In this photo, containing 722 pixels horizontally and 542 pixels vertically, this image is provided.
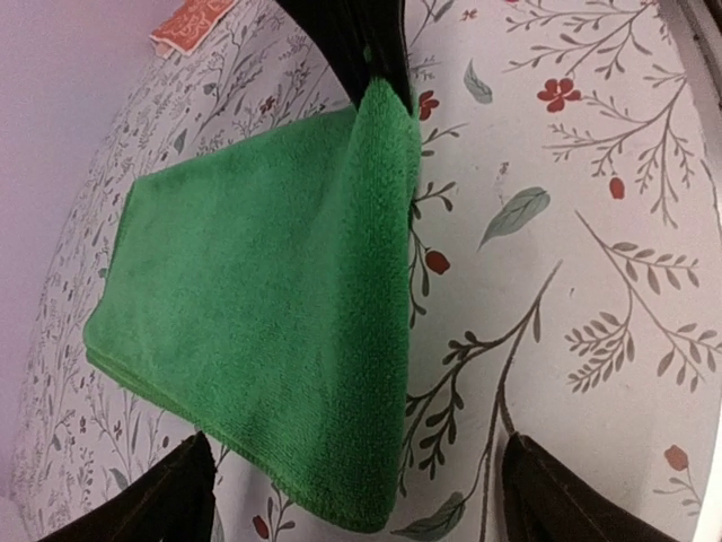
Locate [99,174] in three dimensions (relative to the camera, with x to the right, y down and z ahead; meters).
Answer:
(-0.362, -0.128, 0.448)

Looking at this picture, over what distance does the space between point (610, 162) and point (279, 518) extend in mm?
187

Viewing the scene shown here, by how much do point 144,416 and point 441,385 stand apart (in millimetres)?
188

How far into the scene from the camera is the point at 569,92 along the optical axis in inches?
5.05

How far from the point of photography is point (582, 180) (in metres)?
0.116

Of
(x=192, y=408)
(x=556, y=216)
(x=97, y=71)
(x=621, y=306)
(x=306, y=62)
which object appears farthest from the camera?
(x=97, y=71)

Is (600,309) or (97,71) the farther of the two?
(97,71)

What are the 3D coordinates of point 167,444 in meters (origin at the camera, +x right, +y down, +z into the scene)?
(-0.107, 0.101, 0.183)

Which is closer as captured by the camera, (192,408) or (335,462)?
(335,462)

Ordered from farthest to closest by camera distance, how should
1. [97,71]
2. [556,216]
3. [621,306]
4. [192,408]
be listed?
[97,71] > [192,408] > [556,216] > [621,306]

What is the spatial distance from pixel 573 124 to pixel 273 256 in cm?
13.5

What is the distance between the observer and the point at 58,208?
0.474 metres

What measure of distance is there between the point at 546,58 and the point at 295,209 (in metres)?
0.133

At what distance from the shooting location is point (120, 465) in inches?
8.04

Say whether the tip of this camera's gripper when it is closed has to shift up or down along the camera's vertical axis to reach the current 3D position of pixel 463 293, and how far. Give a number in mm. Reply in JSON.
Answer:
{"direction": "up", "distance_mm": 43}

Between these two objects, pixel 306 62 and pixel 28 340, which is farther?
pixel 28 340

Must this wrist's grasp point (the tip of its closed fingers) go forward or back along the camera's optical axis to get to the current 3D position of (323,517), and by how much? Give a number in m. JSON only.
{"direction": "forward", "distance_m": 0.026}

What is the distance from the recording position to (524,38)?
5.83 inches

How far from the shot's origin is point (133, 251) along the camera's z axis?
0.246 metres

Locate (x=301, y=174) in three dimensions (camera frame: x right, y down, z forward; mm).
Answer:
(-26, -42, 175)

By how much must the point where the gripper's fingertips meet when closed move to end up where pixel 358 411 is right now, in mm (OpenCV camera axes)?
(0, -6, 21)

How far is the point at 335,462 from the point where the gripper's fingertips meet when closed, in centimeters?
2.7

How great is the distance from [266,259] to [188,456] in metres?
0.101

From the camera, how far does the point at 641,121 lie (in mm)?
109

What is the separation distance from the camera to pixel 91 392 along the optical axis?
256mm

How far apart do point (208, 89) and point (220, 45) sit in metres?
0.082

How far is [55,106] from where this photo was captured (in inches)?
17.52
